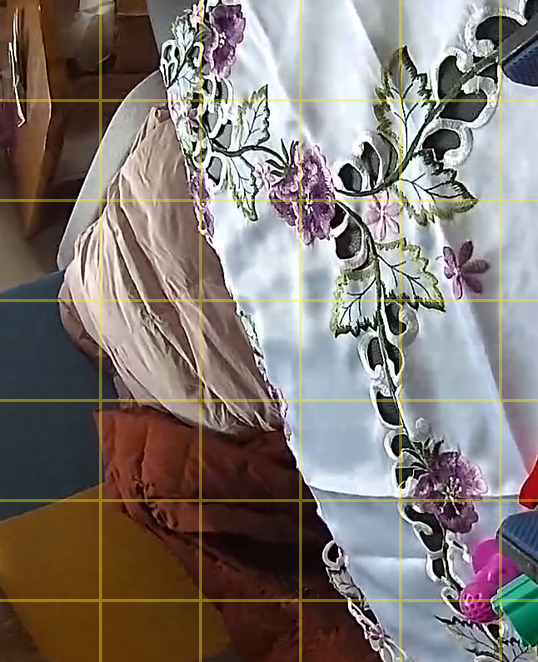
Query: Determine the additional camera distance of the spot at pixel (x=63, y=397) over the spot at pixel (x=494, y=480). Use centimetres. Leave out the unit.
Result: 56.9
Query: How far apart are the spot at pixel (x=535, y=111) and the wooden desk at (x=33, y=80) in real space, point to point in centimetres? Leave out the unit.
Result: 87.2
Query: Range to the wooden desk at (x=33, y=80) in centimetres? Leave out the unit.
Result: 77.1
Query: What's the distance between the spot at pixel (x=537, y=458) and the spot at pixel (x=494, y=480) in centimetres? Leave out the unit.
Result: 4.6
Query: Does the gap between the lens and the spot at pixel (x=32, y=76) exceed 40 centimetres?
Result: yes
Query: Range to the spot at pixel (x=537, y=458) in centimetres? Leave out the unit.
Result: 22.4
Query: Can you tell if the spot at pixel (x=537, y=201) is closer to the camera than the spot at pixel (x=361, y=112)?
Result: yes
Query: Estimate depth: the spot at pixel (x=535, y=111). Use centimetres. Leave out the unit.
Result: 18.7
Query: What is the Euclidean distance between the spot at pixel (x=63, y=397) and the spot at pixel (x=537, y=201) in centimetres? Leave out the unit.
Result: 81.1
